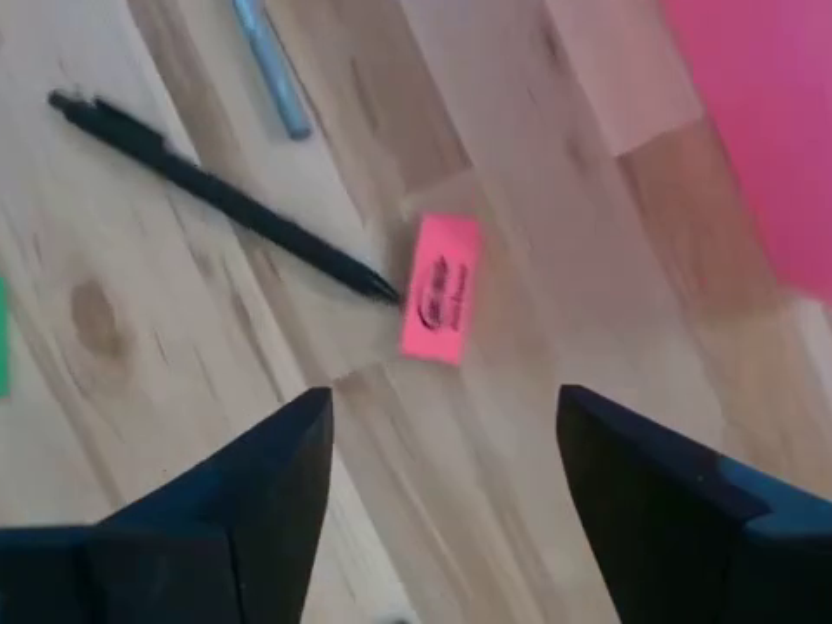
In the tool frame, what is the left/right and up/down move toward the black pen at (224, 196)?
7.3 cm left; 2.5 cm up
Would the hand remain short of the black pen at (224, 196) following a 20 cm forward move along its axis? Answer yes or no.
No
